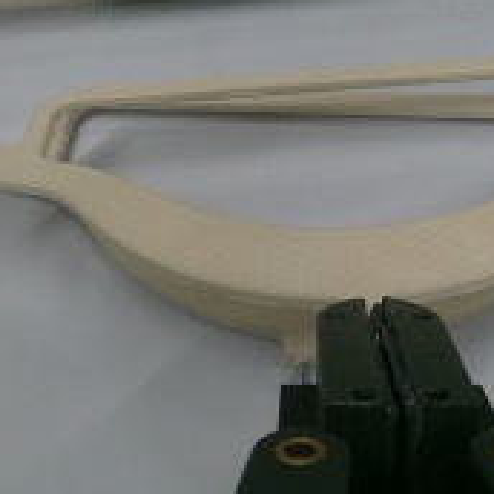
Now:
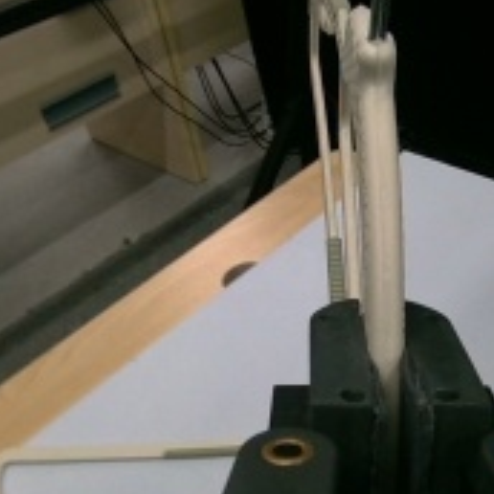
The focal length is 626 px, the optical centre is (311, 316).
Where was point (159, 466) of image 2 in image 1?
[98, 1]
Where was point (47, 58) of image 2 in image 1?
out of view
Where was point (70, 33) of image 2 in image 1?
out of view
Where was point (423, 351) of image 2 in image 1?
on the gripper
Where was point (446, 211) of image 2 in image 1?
out of view
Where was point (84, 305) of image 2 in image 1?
out of view
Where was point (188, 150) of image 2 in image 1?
out of view
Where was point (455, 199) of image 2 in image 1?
out of view
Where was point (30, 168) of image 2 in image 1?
out of view
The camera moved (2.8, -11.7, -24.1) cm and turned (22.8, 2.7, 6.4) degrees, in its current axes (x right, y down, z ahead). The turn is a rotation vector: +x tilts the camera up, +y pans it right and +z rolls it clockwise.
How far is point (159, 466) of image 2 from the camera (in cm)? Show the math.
Same point in image 1: (98, 1)
Lens distortion: small
Without the rotation = (98, 1) rotated by (-22.8, -2.7, -6.4) degrees = (69, 294)
Parallax in y = 294 − 466 = -172 px
Pixels from centre = 294 − 316 = -22 px
Depth = (focal length × move down − pixels from centre × move ahead) ÷ parallax = (626 × (-11.7) − (-22) × (-24.1)) ÷ (-172) = (-7324.2 − 530.2) ÷ (-172) = -7854.4 ÷ (-172) = 45.7 cm
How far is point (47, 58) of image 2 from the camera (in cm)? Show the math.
Same point in image 1: out of view, so can't triangulate
Depth ≈ 140.4 cm
